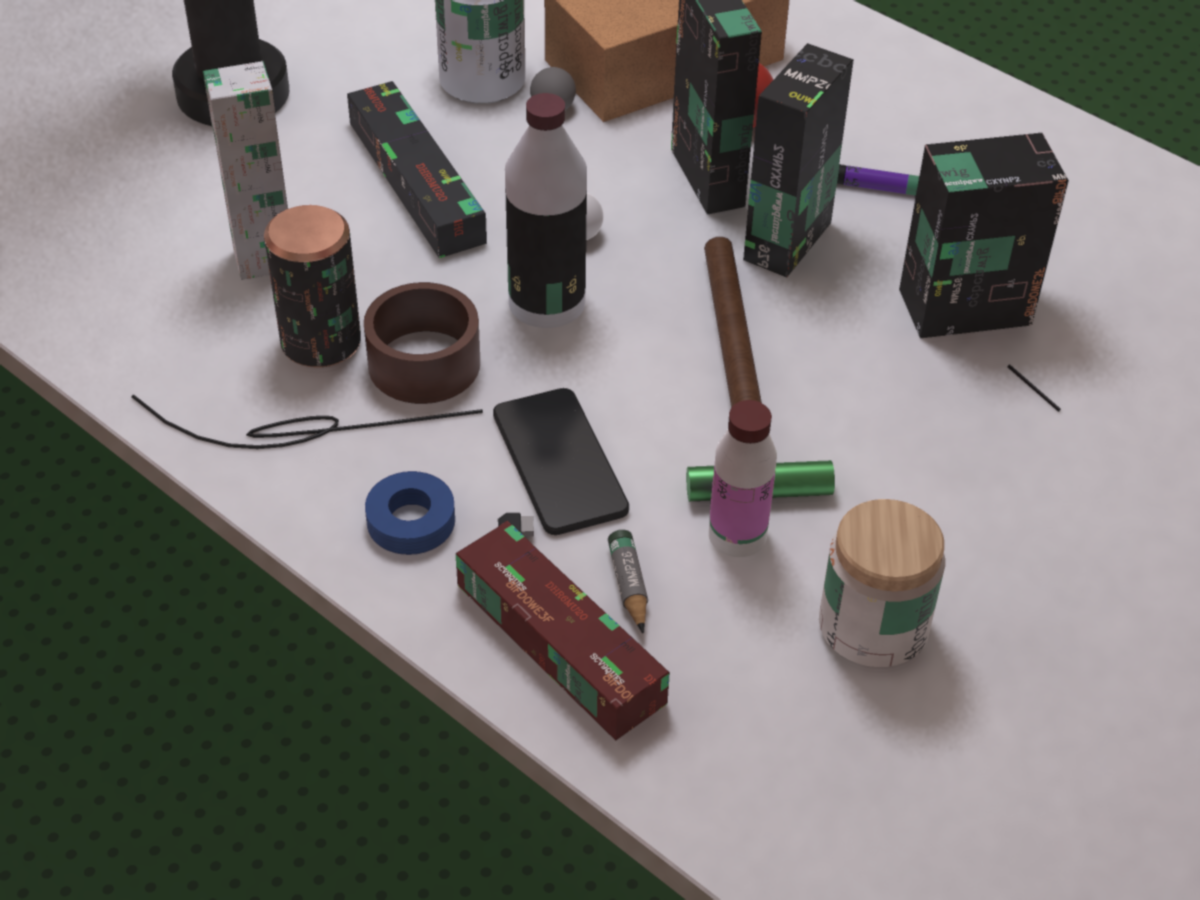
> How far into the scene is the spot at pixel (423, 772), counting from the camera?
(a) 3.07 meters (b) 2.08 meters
(b)
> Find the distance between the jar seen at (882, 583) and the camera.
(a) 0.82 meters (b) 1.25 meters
(b)
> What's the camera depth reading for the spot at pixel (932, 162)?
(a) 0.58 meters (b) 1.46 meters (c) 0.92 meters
(b)
